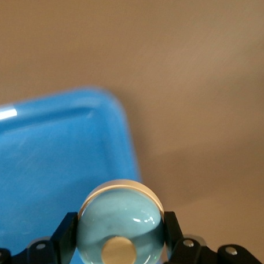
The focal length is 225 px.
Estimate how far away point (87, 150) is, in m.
0.249
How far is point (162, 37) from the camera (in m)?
0.238
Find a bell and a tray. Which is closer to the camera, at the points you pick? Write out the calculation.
Bell: pixel (120, 229), depth ≈ 12.8 cm
Tray: pixel (35, 173), depth ≈ 24.9 cm
Comparison: 12.8 < 24.9
Closer: bell
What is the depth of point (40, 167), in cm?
24.9
